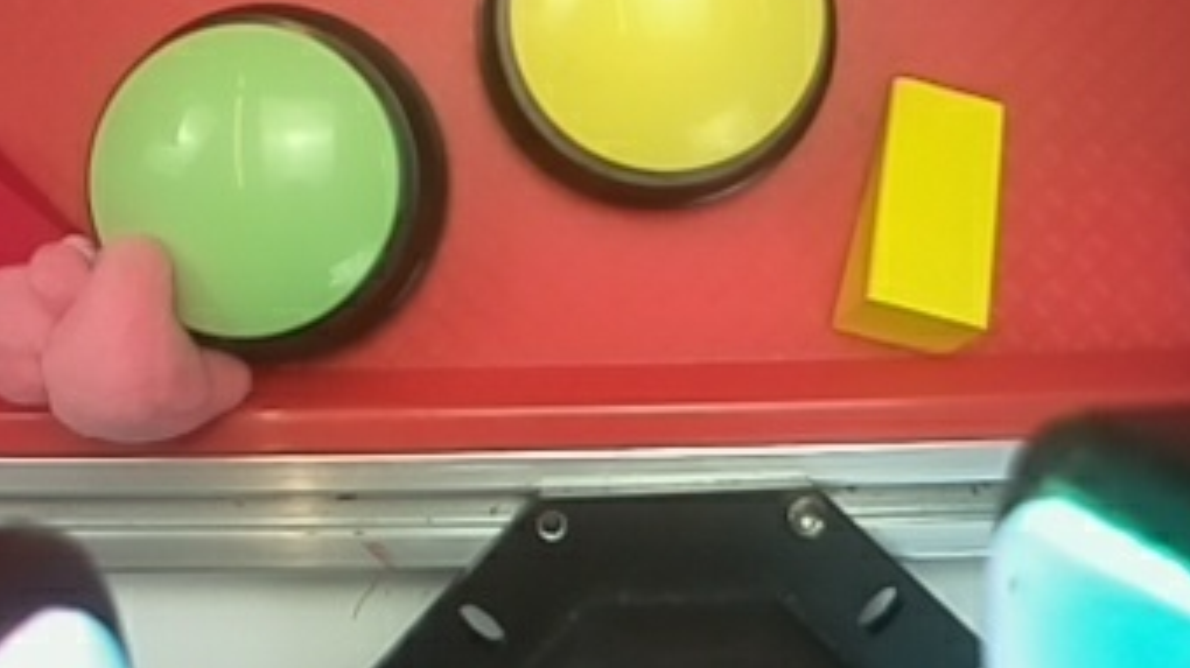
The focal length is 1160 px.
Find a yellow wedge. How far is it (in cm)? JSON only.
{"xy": [929, 215], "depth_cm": 27.8}
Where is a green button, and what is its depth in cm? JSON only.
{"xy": [260, 173], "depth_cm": 25.5}
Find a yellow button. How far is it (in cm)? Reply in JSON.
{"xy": [659, 22], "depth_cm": 25.9}
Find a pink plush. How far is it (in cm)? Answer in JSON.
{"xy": [75, 334], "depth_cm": 24.6}
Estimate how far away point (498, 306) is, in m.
0.29
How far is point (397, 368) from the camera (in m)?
0.29
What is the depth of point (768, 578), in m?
0.27
